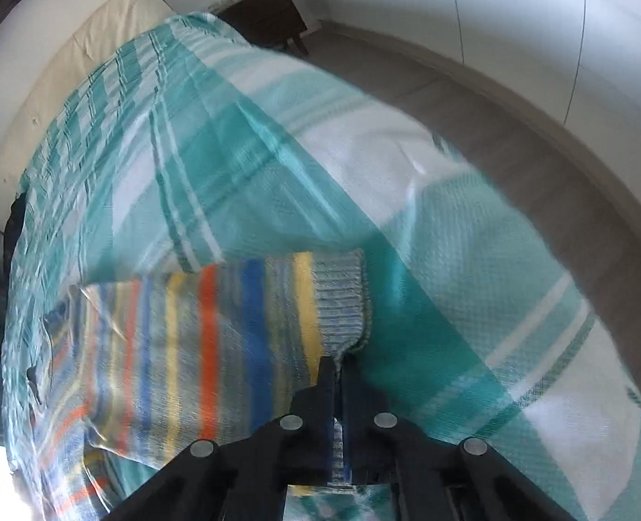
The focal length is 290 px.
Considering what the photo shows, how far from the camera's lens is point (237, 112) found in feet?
0.62

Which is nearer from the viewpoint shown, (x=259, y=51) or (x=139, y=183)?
(x=139, y=183)

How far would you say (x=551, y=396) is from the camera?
0.220ft

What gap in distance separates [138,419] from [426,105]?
1.01m

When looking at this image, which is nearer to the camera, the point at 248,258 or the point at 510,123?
the point at 248,258

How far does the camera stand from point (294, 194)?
0.14 meters

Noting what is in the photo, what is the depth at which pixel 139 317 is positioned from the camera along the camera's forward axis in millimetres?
155

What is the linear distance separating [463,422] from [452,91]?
1025 millimetres

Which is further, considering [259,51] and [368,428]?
[259,51]

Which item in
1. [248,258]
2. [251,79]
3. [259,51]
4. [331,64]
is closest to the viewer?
[248,258]

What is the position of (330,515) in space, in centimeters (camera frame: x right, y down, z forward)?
(0.3, 9.9, 8.0)

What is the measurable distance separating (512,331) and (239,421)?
4.62 inches

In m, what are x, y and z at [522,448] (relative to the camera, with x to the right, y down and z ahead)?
(0.069, 0.062, 0.063)

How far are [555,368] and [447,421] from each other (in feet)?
0.15

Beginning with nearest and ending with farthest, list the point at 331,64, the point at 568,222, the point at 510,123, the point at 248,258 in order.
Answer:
1. the point at 248,258
2. the point at 568,222
3. the point at 510,123
4. the point at 331,64

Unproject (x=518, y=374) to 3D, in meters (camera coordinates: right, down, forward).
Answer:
(0.068, 0.038, 0.075)

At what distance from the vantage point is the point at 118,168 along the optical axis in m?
0.28

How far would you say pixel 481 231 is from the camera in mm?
102

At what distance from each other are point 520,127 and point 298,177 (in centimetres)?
86.5

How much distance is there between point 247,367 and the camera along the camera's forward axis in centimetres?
11.7

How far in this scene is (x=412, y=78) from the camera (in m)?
0.87

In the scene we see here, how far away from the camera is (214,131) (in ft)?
0.63

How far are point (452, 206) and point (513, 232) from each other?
28 millimetres
